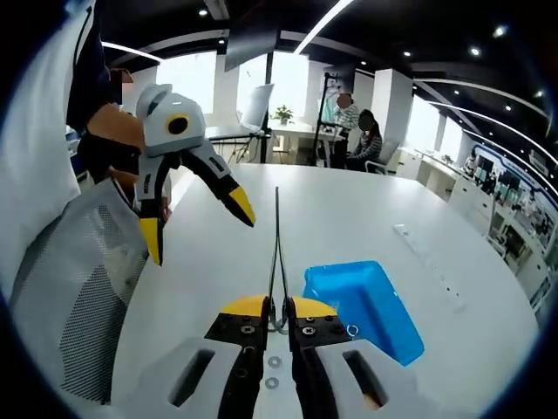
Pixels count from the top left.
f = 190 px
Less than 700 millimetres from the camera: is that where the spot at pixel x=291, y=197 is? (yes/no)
yes
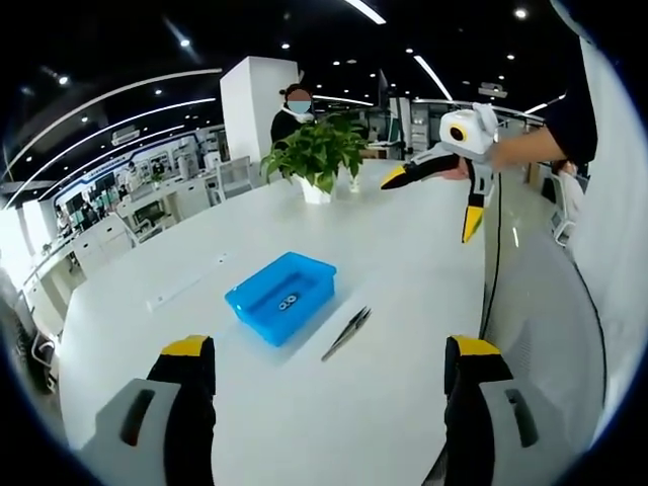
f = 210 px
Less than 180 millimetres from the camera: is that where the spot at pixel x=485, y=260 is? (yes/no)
no
